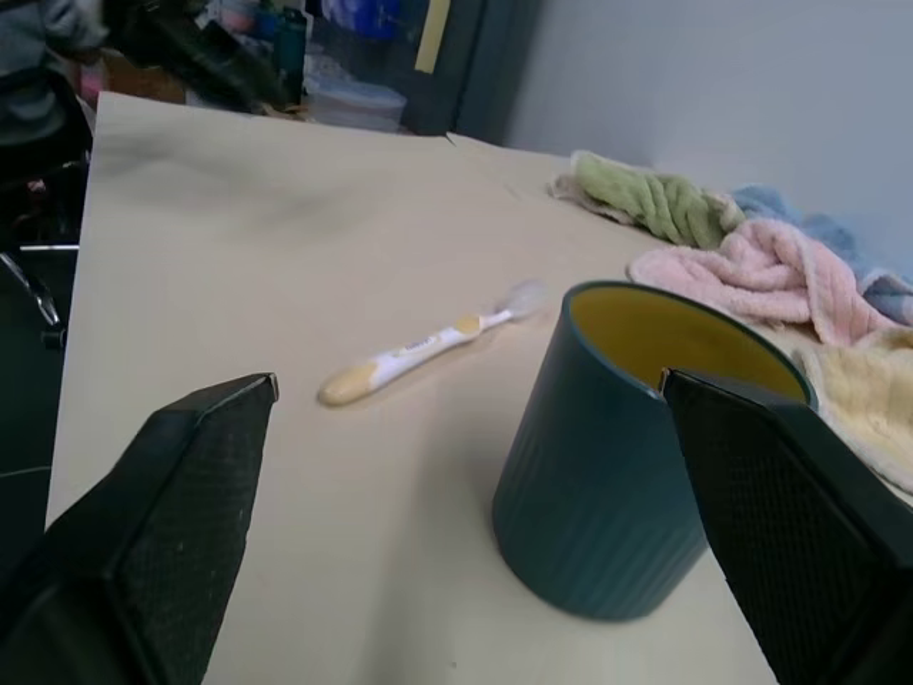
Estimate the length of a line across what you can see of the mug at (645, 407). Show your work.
Actual size ≈ 12.3 cm
Endpoints: (517, 575), (719, 313)
Size in pixels = √((719 − 517)² + (575 − 313)²) = 331 px
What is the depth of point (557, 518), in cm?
18.6
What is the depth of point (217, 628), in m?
0.07
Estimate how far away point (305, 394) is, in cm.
26.2
